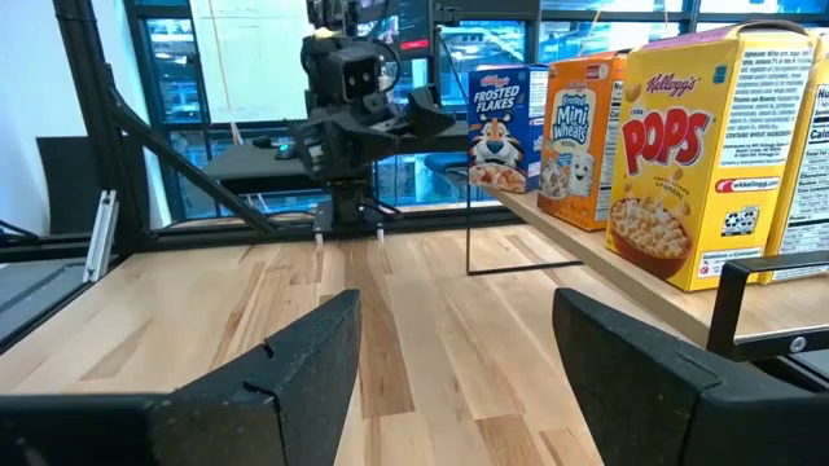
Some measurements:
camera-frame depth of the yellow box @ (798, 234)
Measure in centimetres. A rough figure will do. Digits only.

20

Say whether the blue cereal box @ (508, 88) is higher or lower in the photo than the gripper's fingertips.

Higher.

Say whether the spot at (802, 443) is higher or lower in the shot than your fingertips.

Lower.

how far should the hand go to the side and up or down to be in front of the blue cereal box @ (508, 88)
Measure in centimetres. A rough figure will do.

7 to the right; 4 up

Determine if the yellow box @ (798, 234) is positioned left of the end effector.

Nope.

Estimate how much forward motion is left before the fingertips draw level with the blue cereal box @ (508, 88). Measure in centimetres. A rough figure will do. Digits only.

35

